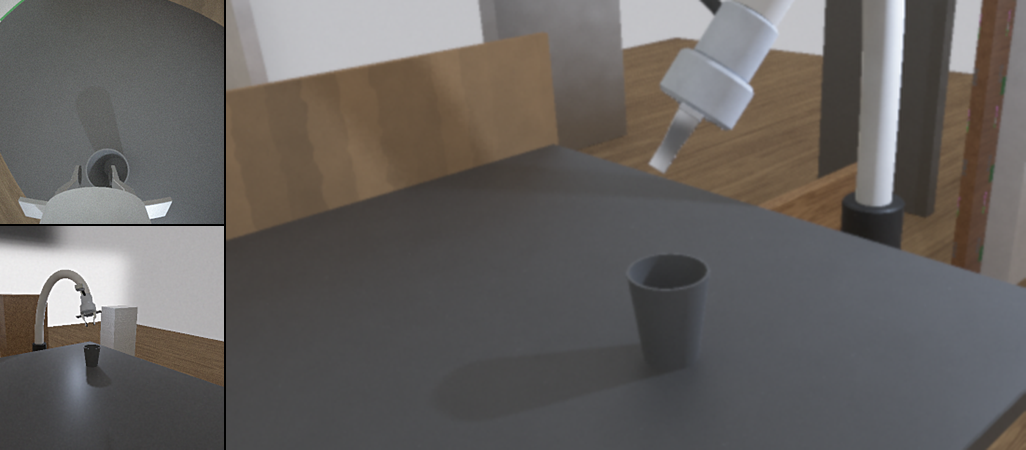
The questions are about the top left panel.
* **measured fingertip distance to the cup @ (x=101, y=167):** 19.2 centimetres.
